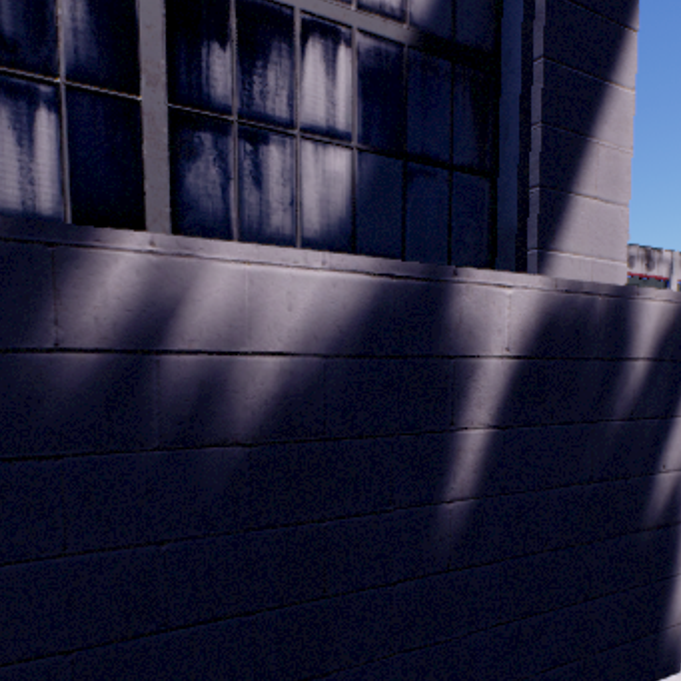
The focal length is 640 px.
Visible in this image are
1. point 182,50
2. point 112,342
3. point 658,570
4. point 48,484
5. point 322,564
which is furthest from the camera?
point 658,570

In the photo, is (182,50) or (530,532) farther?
(530,532)

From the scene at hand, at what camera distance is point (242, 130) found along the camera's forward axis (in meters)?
1.90

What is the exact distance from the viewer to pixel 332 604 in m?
1.59

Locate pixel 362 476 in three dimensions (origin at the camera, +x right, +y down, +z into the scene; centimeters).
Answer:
(6, 36, 165)

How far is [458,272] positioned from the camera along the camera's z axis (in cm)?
185

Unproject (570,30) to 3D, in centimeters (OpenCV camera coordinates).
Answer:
(79, -104, 241)

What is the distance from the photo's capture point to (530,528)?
1.97 meters

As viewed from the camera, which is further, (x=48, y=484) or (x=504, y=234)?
(x=504, y=234)

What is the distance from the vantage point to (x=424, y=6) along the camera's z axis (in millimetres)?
2257

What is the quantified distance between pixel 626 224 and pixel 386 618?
5.83ft

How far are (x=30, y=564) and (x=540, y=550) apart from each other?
4.94ft

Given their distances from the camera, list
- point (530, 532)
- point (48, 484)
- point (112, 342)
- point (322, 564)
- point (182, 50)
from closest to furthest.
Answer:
point (48, 484), point (112, 342), point (322, 564), point (182, 50), point (530, 532)

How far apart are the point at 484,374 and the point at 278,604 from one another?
0.89 metres

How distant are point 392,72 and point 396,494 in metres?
1.33

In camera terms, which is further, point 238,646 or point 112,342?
point 238,646

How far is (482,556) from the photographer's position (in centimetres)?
186

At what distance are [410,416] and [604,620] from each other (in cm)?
117

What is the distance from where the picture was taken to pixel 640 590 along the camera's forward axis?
2266mm

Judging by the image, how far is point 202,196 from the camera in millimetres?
1827

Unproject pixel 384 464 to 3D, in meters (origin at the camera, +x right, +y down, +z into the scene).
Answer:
(0.12, 0.34, 1.69)

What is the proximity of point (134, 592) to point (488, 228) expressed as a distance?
1.71 meters

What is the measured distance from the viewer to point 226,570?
144 centimetres
